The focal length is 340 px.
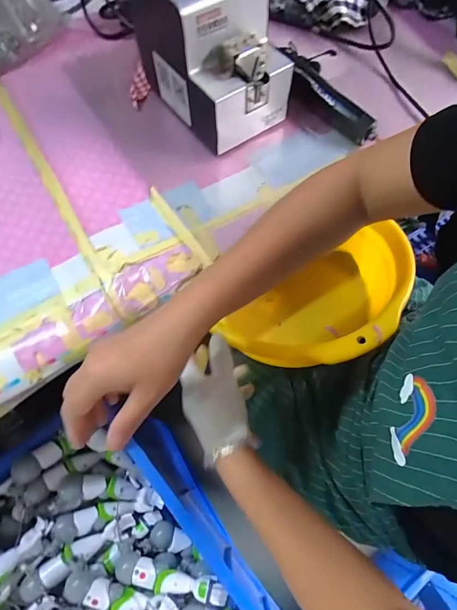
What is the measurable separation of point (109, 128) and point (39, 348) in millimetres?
327

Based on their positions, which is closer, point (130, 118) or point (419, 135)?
point (419, 135)

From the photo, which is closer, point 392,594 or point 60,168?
point 392,594

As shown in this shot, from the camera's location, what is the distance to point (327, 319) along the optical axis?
507 millimetres

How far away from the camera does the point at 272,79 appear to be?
0.446 metres

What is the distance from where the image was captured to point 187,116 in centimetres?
49.7

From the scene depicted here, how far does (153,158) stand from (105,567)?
570 millimetres

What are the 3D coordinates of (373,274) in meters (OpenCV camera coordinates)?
(0.214, -0.043, 0.495)

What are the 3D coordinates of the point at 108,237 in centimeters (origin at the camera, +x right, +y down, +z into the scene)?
(-14.4, -7.9, 42.9)

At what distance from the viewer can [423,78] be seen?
0.548 meters

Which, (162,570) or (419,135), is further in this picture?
(162,570)

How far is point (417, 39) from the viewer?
0.575 meters

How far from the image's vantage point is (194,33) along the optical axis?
16.06 inches

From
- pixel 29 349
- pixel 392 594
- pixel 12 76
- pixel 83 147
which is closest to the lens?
pixel 392 594

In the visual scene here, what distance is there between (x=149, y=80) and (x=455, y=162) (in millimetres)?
465

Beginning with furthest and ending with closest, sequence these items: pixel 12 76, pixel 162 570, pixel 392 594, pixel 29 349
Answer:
pixel 12 76 → pixel 162 570 → pixel 29 349 → pixel 392 594

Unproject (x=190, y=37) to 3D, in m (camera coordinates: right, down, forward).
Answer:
(-0.041, -0.299, 0.412)

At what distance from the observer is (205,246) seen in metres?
0.423

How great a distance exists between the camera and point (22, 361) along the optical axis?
364mm

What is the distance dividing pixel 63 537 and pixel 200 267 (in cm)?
41.4

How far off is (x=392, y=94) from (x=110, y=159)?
0.436m

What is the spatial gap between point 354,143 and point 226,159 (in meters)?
0.185

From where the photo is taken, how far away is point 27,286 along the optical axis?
40.5cm
